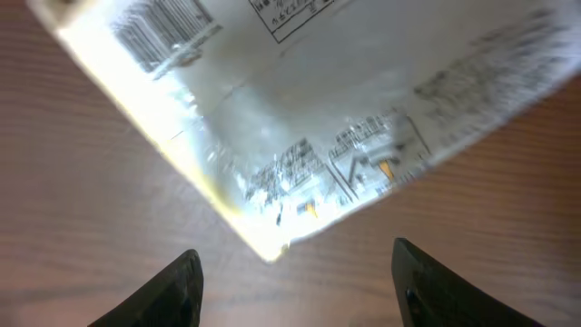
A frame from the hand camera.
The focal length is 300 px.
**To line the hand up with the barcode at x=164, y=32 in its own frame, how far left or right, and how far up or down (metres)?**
0.034 metres to the left, 0.070 metres up.

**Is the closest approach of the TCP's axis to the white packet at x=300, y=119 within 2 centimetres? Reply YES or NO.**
NO.

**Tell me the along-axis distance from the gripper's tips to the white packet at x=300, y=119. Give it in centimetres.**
About 2.3 centimetres.

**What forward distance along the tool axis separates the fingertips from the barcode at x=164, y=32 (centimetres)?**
About 1.7 centimetres.

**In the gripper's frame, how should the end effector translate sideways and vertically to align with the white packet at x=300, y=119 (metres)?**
0.004 metres to the right, 0.043 metres up.

